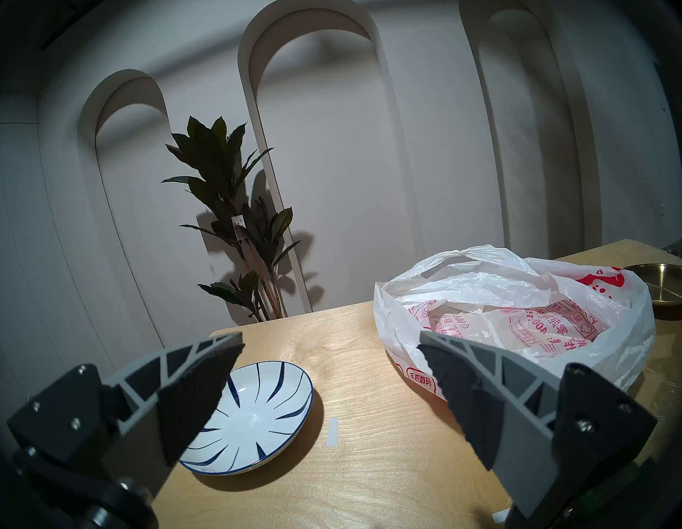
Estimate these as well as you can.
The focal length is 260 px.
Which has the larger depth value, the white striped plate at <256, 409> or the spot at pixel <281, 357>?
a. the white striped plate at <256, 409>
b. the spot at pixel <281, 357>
b
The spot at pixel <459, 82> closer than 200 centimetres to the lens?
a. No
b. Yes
b
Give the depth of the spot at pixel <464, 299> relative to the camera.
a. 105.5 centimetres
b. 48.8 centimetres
b
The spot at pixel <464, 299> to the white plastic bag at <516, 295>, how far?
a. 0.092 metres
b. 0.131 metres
a
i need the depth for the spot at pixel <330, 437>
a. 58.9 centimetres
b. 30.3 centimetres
b
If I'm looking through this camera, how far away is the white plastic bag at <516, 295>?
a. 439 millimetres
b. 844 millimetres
a
